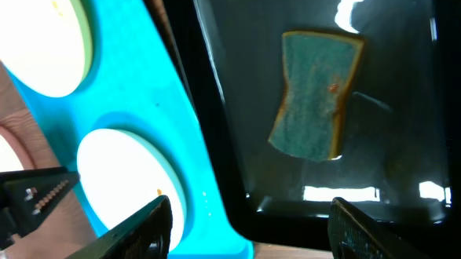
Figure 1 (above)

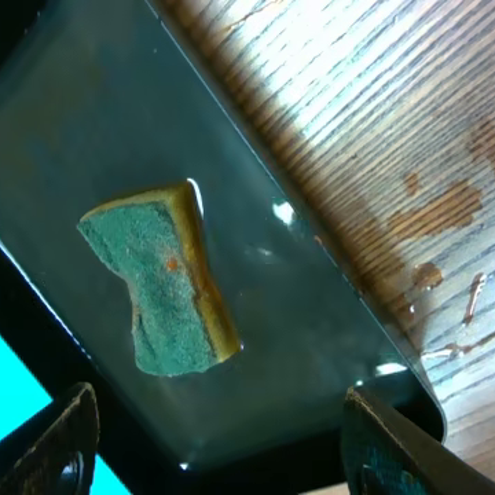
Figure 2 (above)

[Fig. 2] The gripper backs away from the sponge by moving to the right.
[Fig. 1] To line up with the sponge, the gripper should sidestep right.
